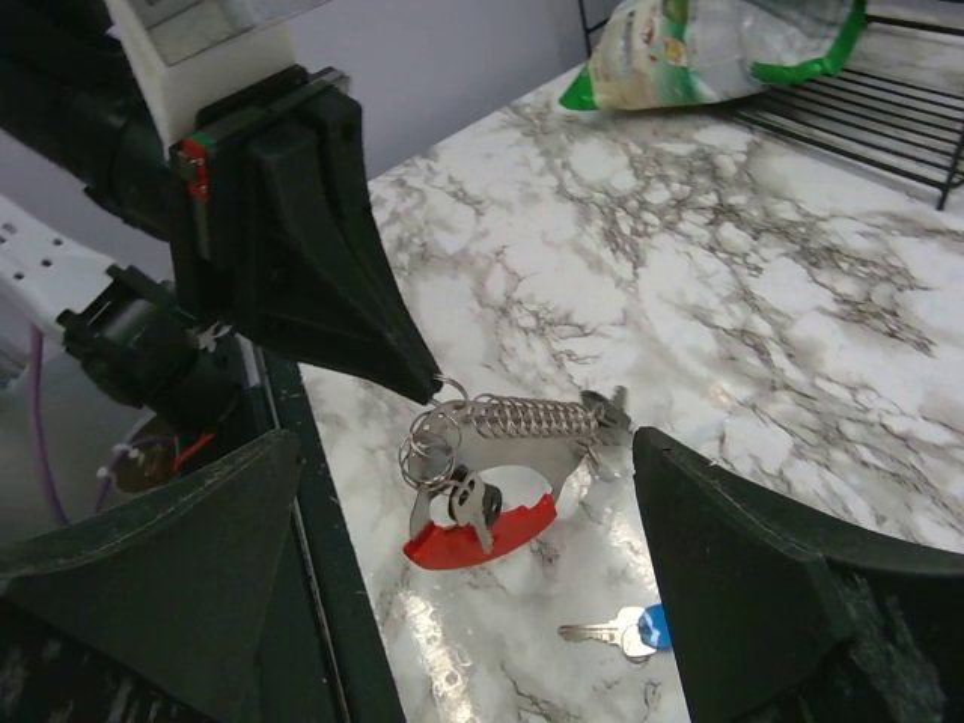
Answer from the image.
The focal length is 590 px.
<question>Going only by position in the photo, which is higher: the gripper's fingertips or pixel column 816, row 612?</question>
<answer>the gripper's fingertips</answer>
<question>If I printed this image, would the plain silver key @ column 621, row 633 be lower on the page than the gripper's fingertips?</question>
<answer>yes</answer>
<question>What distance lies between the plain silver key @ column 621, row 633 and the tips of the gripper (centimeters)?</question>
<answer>22.1</answer>
